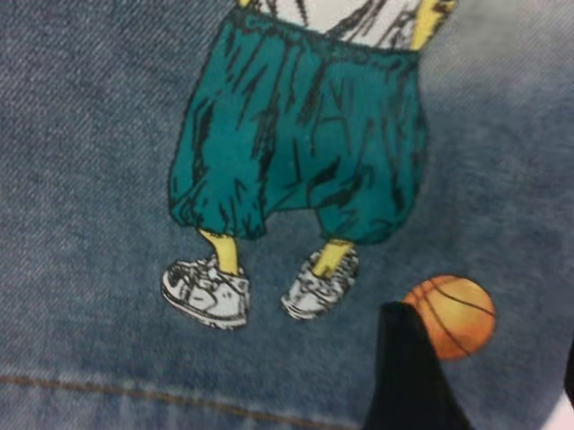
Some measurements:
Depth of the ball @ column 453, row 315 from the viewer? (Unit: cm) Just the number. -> 16.0
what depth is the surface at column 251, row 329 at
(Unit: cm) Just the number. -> 15.8
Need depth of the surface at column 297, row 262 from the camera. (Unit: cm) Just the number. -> 15.3
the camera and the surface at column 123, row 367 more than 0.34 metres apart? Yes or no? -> no
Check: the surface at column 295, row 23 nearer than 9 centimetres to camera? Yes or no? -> no
